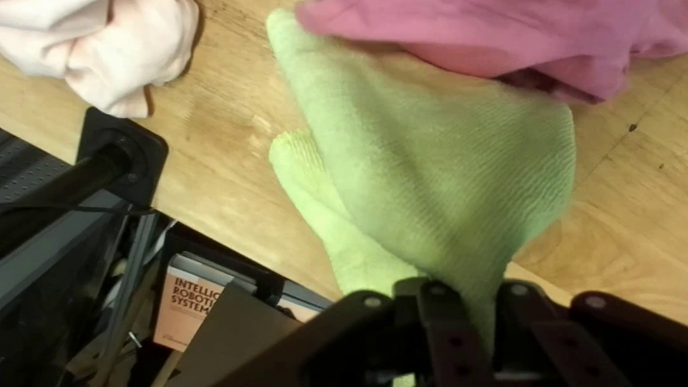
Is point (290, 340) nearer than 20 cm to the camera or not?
Yes.
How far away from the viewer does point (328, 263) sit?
About 46.7 cm.
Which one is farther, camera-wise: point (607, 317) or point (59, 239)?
Point (59, 239).
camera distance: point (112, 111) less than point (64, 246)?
Yes.
